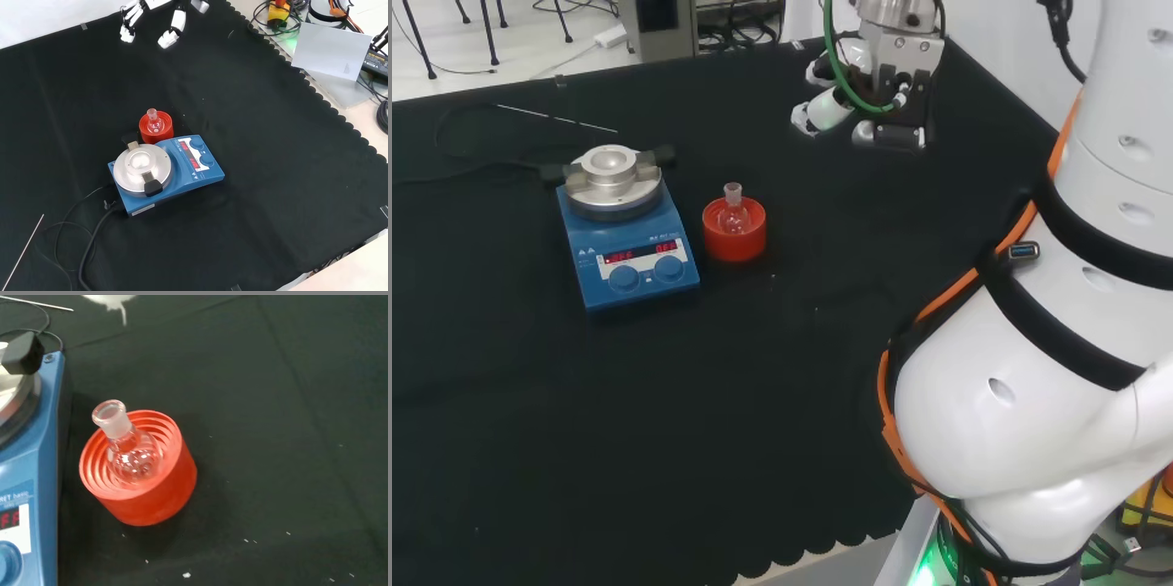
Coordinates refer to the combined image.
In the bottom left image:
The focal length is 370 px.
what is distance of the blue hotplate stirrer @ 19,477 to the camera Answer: 0.320 m
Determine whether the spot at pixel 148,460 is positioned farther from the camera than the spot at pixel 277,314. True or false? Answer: false
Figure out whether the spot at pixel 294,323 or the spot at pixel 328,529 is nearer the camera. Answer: the spot at pixel 328,529
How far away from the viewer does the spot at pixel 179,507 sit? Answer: 0.328 m
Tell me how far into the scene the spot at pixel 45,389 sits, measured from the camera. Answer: 0.390 m
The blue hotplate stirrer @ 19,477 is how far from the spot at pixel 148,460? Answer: 0.111 m
